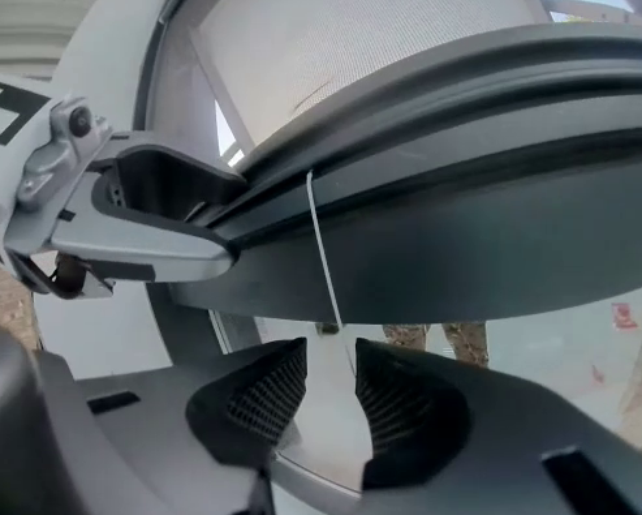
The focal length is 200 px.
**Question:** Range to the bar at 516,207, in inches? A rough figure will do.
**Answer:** It's 2 inches away.

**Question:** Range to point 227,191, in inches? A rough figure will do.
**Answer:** It's 5 inches away.

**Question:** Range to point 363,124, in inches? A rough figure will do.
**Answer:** It's 3 inches away.

